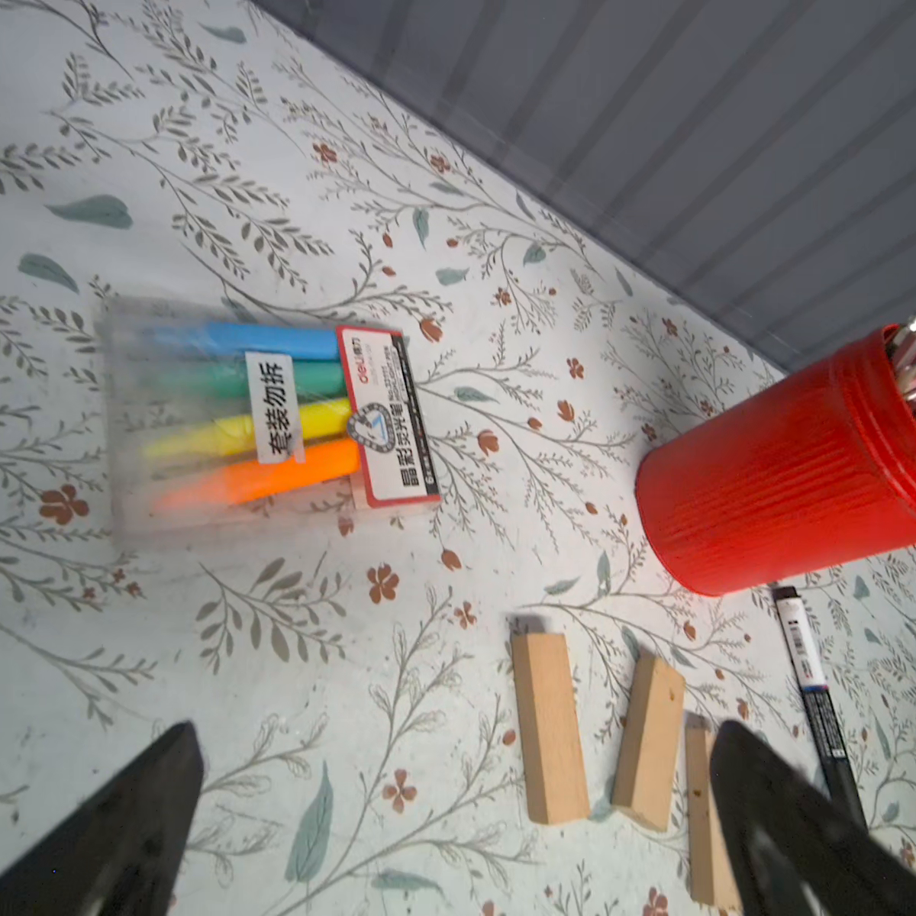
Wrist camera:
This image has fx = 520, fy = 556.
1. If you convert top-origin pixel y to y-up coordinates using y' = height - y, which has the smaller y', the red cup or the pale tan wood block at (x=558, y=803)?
the pale tan wood block
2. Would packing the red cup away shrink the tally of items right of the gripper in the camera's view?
yes
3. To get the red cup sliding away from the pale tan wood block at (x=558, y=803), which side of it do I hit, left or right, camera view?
left
